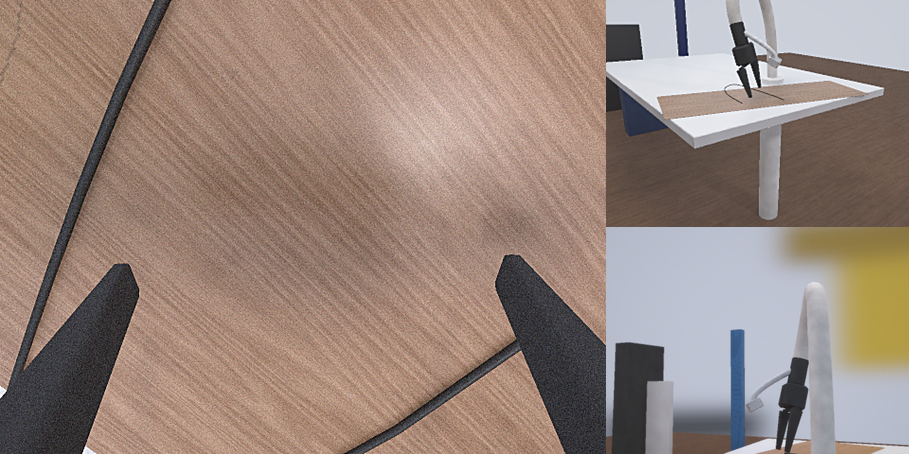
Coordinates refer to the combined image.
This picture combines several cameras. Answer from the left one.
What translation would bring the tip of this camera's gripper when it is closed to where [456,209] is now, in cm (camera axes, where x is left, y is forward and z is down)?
(-3.7, 0.9, -1.6)

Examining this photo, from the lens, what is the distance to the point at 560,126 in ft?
0.345

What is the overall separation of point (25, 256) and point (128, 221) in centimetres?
3.9

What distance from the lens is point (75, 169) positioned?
12.5 cm

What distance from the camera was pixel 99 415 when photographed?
0.552 ft

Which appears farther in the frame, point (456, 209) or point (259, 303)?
point (259, 303)

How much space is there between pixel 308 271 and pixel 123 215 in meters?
0.056

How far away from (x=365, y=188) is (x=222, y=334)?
6.7 cm

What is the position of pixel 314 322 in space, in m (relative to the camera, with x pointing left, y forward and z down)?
(-0.004, 0.138, 0.030)

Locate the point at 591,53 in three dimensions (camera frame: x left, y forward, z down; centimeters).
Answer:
(-6.4, 9.8, -3.8)

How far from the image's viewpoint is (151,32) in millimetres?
104

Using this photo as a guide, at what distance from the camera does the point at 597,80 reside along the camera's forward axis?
0.329ft

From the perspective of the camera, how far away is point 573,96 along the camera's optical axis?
10.2 cm

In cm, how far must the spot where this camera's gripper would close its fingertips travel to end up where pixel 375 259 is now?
2.6

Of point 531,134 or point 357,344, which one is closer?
point 531,134

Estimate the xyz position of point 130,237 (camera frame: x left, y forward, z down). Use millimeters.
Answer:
(52, 133, 3)

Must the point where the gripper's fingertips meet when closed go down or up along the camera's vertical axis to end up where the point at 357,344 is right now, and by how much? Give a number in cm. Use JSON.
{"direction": "down", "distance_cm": 2.6}

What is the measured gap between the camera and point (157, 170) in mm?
122

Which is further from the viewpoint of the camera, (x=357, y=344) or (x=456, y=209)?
(x=357, y=344)

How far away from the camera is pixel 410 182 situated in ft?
0.378

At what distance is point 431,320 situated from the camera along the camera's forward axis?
5.23 inches

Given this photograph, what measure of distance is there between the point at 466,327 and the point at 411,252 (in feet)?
0.100

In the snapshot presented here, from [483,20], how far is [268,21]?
0.048 metres

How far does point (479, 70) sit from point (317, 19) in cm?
3.9
